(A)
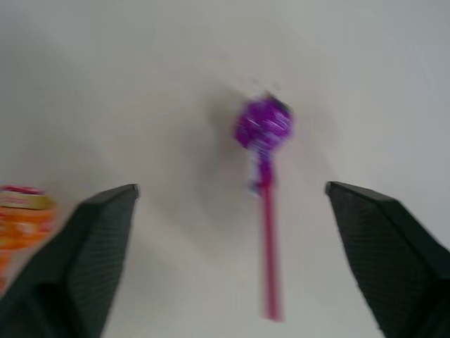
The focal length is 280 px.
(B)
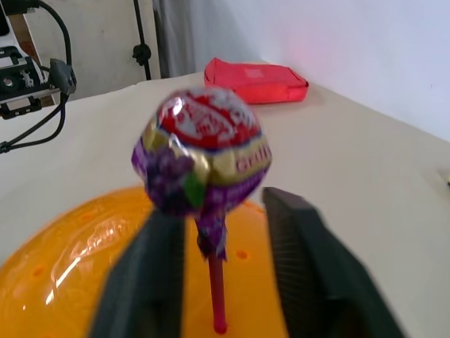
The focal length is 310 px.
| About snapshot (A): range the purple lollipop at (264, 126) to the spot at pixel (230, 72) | 4 cm |
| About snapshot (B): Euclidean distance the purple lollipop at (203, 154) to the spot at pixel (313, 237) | 3 cm |
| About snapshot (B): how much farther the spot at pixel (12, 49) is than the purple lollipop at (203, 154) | 18 cm |
